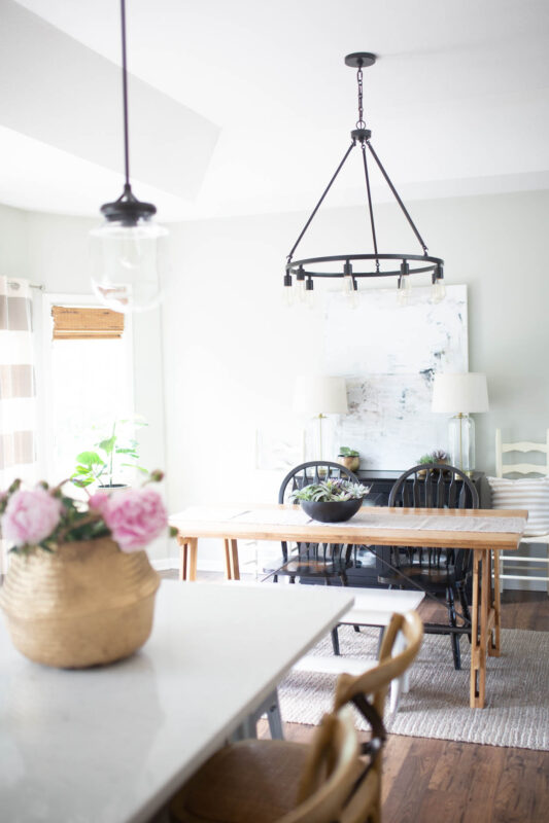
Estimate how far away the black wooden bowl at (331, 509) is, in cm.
376.6
